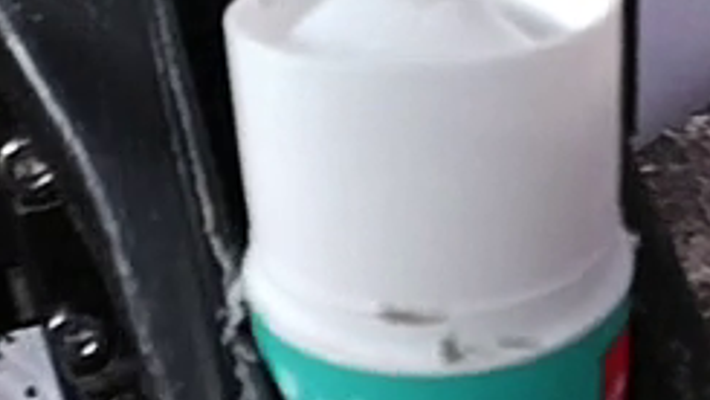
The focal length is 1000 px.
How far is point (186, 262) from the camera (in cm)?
6.5
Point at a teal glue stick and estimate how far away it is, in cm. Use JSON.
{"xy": [421, 94], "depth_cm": 4.5}
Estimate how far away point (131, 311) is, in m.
0.063
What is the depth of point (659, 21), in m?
0.699
